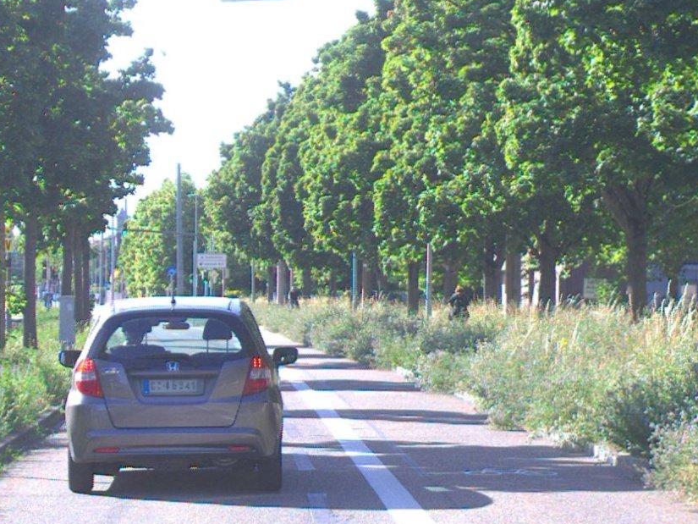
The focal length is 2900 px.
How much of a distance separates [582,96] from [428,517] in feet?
118

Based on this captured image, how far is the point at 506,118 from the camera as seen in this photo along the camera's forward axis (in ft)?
217

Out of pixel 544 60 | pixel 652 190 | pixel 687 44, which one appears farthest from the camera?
pixel 652 190

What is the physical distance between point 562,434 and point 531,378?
6.18 metres

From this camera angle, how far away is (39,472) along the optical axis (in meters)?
24.9

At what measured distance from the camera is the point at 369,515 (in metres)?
20.2

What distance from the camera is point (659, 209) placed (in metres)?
68.8

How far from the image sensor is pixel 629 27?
144 feet

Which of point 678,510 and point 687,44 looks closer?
point 678,510

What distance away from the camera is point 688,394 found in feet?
83.1

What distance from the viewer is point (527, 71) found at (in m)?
68.2

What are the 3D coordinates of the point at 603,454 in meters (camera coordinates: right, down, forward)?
(2.40, 1.80, 27.38)

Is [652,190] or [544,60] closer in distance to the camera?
[544,60]

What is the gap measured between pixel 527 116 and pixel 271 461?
4461 centimetres

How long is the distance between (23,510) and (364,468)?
5.67 meters

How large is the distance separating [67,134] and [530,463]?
90.7 feet

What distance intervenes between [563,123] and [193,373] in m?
34.1

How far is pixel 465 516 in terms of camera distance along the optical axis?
20236mm

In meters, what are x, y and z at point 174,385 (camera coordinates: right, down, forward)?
(-1.29, 0.91, 21.46)

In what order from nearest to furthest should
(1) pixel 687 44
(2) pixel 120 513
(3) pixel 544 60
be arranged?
(2) pixel 120 513
(1) pixel 687 44
(3) pixel 544 60

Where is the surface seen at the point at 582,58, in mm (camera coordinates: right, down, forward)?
(4344, -3743, 54123)

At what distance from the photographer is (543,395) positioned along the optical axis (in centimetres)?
3232
